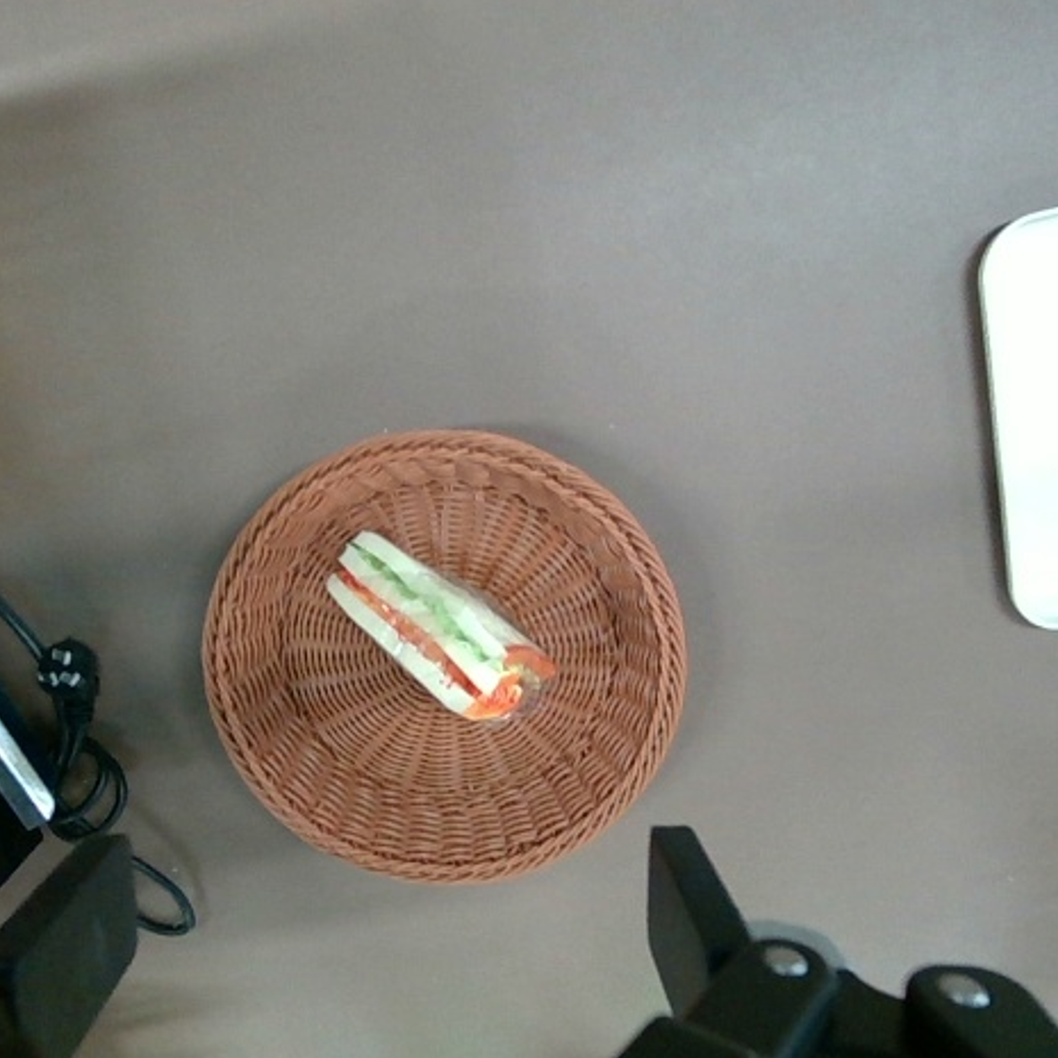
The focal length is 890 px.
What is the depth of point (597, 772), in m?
0.575
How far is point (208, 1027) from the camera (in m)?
0.660
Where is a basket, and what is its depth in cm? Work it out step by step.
Pixel: (299, 765)
Opposite edges: (203, 656), (685, 656)
Apparent span = 685 − 203 = 482 px
Actual span ≈ 29.3 cm
Depth = focal length × actual span / apparent span = 890 × 29.3 / 482 = 54.1 cm
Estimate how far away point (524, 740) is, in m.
0.596
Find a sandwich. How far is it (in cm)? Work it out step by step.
Pixel: (433, 626)
Opposite edges: (400, 664), (465, 591)
Apparent span = √((465 − 400)² + (664 − 591)²) = 98 px
Actual span ≈ 5.4 cm
Depth = focal length × actual span / apparent span = 890 × 5.4 / 98 = 49.0 cm
